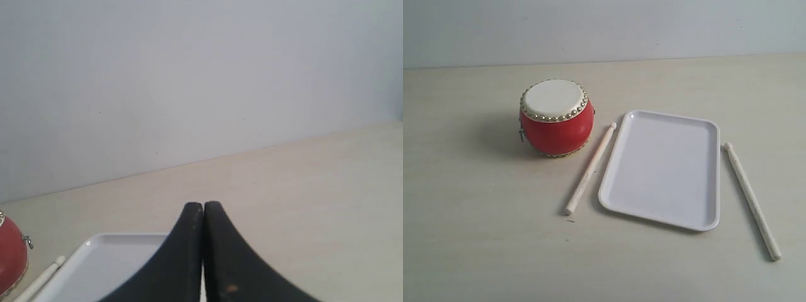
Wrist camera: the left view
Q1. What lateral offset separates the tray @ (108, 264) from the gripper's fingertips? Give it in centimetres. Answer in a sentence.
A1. I need to move sideways to line up with the tray @ (108, 264), and the move is 13.0 centimetres to the left.

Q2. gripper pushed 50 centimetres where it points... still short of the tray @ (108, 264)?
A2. no

